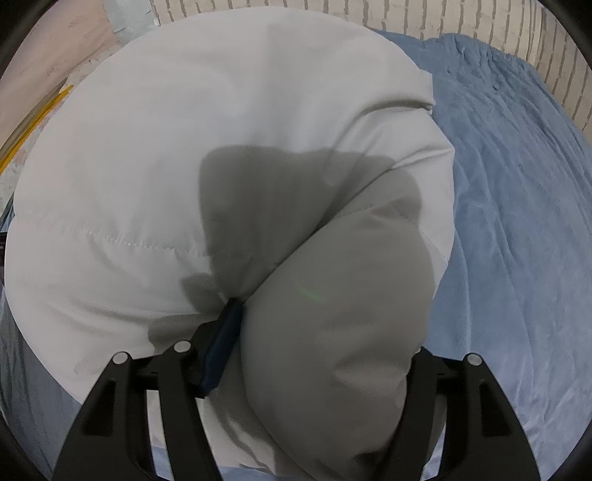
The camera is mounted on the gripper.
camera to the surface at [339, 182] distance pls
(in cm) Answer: 10.7 centimetres.
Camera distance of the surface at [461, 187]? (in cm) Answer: 16.1 centimetres.
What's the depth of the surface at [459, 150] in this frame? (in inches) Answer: 7.3 inches.
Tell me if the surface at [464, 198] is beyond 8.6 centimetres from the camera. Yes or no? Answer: Yes.
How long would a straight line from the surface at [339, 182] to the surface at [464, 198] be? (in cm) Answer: 13.4 centimetres.
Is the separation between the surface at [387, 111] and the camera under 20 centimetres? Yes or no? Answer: Yes.
